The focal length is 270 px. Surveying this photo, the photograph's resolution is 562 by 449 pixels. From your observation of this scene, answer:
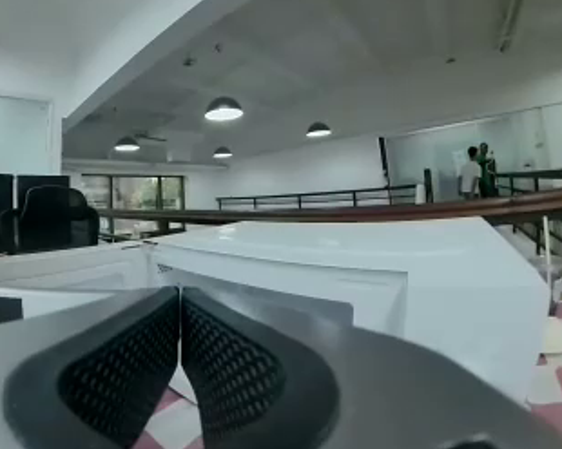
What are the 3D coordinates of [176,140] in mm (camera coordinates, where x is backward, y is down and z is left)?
(-5714, -1904, 2324)

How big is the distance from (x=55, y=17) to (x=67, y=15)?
187 millimetres

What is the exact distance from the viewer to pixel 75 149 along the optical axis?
13.903ft

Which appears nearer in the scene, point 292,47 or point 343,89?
point 292,47

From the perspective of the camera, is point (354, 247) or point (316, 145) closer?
point (354, 247)

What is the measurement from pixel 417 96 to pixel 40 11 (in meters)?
6.51

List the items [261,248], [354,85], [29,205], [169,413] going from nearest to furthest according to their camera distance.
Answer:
[261,248]
[169,413]
[29,205]
[354,85]

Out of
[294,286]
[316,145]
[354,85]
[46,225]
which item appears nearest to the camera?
[294,286]

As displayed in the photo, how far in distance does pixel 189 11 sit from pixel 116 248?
1543 mm

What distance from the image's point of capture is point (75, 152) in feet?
13.97

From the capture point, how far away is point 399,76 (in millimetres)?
5043

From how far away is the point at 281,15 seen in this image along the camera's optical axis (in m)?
3.01

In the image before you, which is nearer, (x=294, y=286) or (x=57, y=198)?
(x=294, y=286)

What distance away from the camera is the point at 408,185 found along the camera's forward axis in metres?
5.94

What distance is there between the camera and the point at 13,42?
1.69 meters

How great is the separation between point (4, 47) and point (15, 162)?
147.8 centimetres

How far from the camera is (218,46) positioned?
3385 mm

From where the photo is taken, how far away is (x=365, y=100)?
17.990 ft

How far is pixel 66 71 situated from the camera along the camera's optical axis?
2347 mm

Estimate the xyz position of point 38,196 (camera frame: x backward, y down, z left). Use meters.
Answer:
(-0.900, -0.075, 1.056)

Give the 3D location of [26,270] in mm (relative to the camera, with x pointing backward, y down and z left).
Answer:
(-224, 70, 275)

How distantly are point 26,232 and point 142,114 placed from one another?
523.7 cm

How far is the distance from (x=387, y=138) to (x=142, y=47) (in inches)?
222.66
